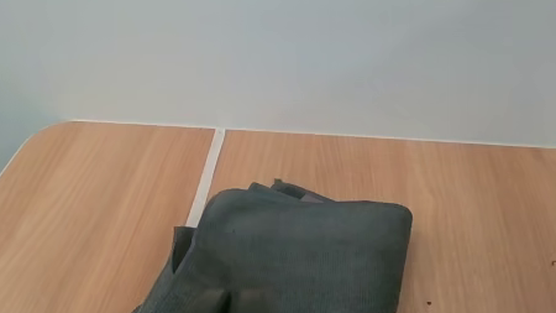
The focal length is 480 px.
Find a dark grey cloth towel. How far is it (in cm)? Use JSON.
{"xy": [326, 260], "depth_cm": 37.0}
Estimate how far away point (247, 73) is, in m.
0.476
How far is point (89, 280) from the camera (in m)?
0.401
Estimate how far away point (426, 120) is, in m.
0.492
